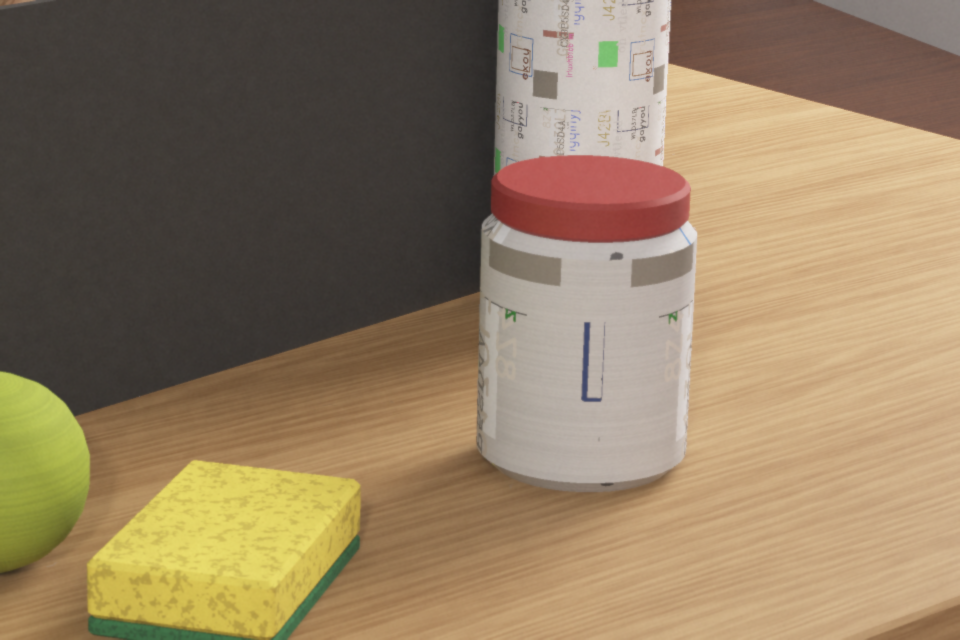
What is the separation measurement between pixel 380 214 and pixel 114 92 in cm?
17.2

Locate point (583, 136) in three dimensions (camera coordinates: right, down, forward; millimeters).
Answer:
(45, -80, 1212)

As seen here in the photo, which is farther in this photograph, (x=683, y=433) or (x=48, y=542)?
(x=683, y=433)

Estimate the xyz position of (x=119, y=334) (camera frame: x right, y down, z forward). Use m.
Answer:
(-0.146, 0.006, 1.125)

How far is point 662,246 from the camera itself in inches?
40.48

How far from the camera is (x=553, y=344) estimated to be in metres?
1.03

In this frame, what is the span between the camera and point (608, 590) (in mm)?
963

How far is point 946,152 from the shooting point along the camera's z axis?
5.136 feet

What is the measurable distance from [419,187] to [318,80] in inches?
3.44

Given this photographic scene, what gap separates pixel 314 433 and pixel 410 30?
0.679 ft

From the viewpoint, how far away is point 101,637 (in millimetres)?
915

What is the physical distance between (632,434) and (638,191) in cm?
9.1

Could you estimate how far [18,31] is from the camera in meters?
1.05

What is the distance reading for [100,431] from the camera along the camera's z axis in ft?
3.61

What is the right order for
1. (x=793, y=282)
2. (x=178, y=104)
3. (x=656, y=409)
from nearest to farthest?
(x=656, y=409), (x=178, y=104), (x=793, y=282)

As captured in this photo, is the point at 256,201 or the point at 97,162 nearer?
the point at 97,162

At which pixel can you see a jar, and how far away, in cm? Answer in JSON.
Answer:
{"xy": [585, 322], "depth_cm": 102.4}

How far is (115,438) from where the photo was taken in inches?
43.05
